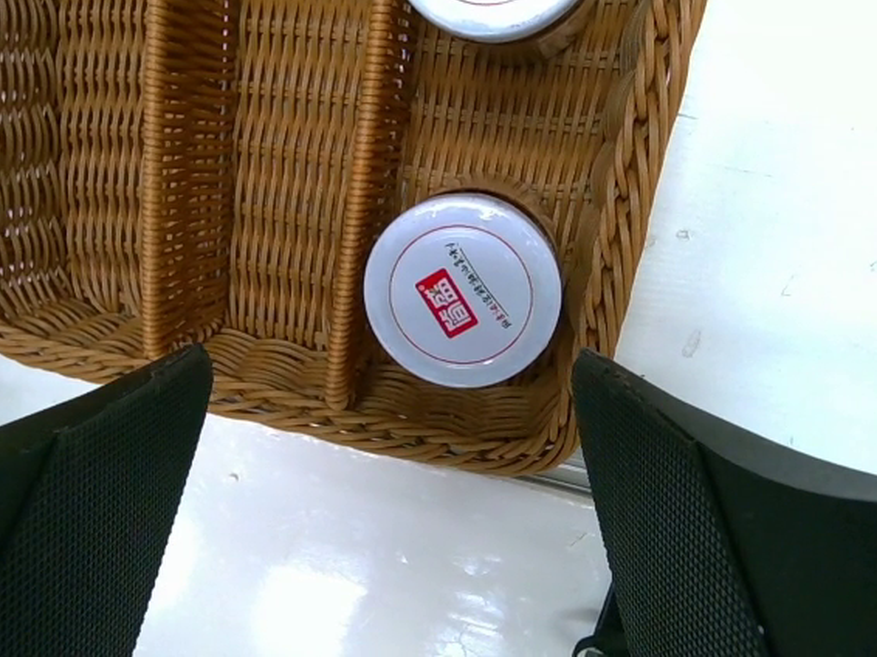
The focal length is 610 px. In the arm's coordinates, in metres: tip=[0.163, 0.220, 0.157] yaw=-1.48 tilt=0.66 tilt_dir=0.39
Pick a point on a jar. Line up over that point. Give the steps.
Jar: at (462, 278)
Spot straight below the gripper: (427, 312)
Offset right in the image ≈ 0.011 m
Offset up in the image ≈ 0.011 m
Image right, in the arm's axes = (cos(yaw), sin(yaw)) = (cos(-1.48), sin(-1.48)) = (0.091, -0.996)
Image up, in the arm's axes = (-sin(yaw), cos(yaw)) = (0.996, 0.091)
Move = offset right × image right + offset up × image up = 0.011 × (0.091, -0.996) + 0.011 × (0.996, 0.091) = (0.012, -0.010) m
Goal = tip + move = (0.163, 0.220) + (0.012, -0.010) = (0.175, 0.210) m
Distance to move = √(0.012² + (-0.010)²) = 0.016 m
Lined up before the move (within 0.02 m)? 0.016 < 0.02, so yes
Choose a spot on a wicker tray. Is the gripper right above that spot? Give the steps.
Wicker tray: at (192, 106)
Spot straight below the gripper: (427, 312)
Offset right in the image ≈ -0.117 m
Offset up in the image ≈ 0.064 m
Image right, in the arm's axes = (cos(yaw), sin(yaw)) = (cos(-1.48), sin(-1.48)) = (0.091, -0.996)
Image up, in the arm's axes = (-sin(yaw), cos(yaw)) = (0.996, 0.091)
Move = offset right × image right + offset up × image up = -0.117 × (0.091, -0.996) + 0.064 × (0.996, 0.091) = (0.053, 0.122) m
Goal = tip + move = (0.163, 0.220) + (0.053, 0.122) = (0.216, 0.342) m
Distance to move = √(0.053² + 0.122²) = 0.133 m
Lined up (within 0.02 m)? 0.133 ≥ 0.02, so no
